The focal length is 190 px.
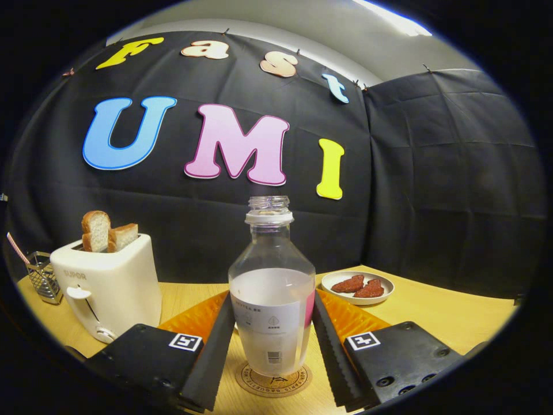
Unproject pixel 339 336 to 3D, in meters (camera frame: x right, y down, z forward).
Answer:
(0.032, 0.075, 0.070)

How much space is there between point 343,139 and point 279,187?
506mm

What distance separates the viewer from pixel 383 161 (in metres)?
0.982

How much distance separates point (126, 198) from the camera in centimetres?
39.4

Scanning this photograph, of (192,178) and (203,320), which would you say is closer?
(203,320)

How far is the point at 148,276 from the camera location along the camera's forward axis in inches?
9.03

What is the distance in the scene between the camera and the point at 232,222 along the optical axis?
0.556 m

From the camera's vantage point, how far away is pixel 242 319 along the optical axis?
4.10 inches

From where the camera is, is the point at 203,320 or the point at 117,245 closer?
the point at 203,320

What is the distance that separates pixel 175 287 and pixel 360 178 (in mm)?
968

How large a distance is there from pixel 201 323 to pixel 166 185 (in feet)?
1.570

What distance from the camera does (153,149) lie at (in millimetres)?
433

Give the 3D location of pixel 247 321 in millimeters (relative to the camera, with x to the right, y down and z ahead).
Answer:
(-19, 86, 102)

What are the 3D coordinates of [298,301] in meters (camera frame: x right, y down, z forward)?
(0.013, 0.065, 0.101)

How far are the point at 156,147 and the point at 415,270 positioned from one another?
4.134 ft

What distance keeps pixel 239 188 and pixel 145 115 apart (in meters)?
0.422

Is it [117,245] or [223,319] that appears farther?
[117,245]

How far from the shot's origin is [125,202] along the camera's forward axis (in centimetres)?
39.3

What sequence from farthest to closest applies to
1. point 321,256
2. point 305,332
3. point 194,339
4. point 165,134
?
point 321,256, point 165,134, point 305,332, point 194,339

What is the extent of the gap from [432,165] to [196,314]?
114.0 cm

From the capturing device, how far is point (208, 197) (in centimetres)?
52.0

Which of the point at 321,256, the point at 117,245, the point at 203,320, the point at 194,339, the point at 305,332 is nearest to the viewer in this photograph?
the point at 194,339

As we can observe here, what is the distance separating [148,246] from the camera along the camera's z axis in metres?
0.255
